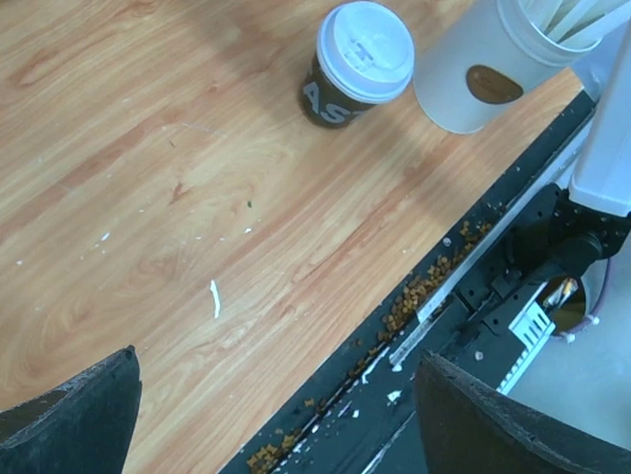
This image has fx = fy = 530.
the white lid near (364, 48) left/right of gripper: Right.
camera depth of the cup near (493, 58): 47.8 cm.
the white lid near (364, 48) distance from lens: 44.1 cm.
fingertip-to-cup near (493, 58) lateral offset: Right by 19.3 cm.
